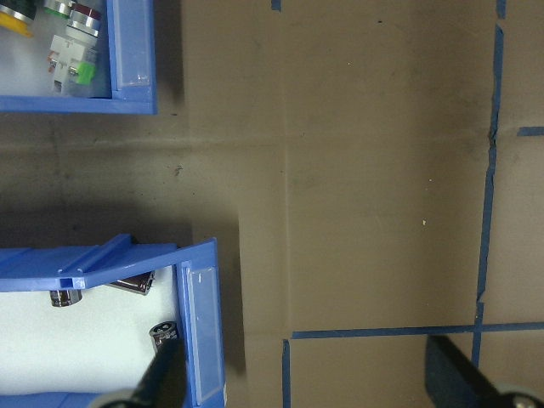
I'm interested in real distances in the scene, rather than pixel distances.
> For the log: distance between the spot at pixel [173, 204] and the spot at pixel [363, 237]?
about 22.4 cm
> For the log: distance between the spot at pixel [160, 199] and the spot at pixel [464, 339]?
about 41.1 cm
> For the log: distance between the spot at pixel [144, 139] and the spot at pixel [82, 25]?
about 12.5 cm
> Is the camera closer to the spot at pixel [82, 25] than to the spot at pixel [363, 237]? (Y/N)
Y
> What's the distance from my viewpoint to the spot at pixel [464, 339]?
about 49.1 cm
